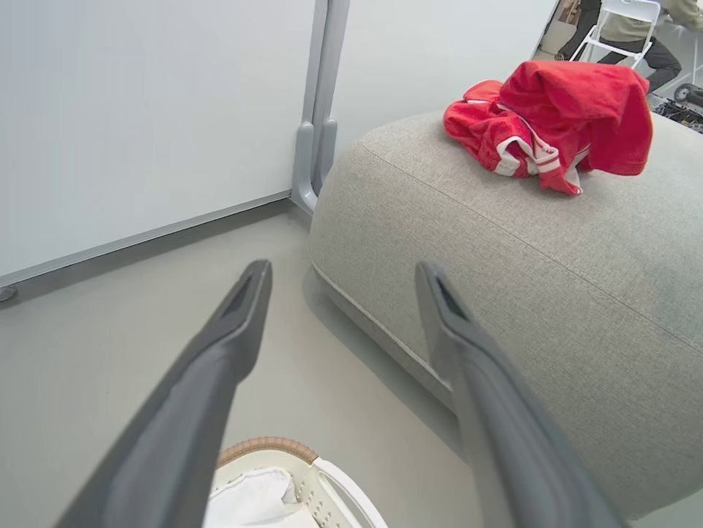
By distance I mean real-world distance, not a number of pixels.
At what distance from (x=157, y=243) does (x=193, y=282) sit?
0.14 m

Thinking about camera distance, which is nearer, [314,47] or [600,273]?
[600,273]

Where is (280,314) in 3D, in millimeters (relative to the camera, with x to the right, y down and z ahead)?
(-129, 91, 644)

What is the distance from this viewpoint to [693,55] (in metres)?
2.42

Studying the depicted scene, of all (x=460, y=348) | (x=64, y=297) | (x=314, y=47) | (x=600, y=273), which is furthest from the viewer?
(x=314, y=47)

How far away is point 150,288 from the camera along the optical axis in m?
0.62

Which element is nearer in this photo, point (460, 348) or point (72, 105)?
point (460, 348)

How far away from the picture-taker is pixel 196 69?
51.5 cm

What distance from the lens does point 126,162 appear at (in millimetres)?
521

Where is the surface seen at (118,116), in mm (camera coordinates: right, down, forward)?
(-332, -210, 475)

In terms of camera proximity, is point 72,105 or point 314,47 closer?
point 72,105

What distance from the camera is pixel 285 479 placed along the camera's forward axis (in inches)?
14.07

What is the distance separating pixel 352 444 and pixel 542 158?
1.445 ft

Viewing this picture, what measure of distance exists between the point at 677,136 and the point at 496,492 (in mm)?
1022

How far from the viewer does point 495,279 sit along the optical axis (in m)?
0.39

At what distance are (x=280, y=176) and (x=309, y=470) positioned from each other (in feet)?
1.95

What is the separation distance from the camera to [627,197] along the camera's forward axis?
1.422ft

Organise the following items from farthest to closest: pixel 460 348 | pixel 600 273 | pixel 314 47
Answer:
pixel 314 47, pixel 600 273, pixel 460 348

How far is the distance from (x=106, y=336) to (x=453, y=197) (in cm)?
55.2

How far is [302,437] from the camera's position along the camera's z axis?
498 mm

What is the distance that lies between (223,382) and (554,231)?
394mm

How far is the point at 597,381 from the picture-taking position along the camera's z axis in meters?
0.35

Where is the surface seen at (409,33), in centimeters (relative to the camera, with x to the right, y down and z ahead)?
(13.4, -52.8, 79.3)
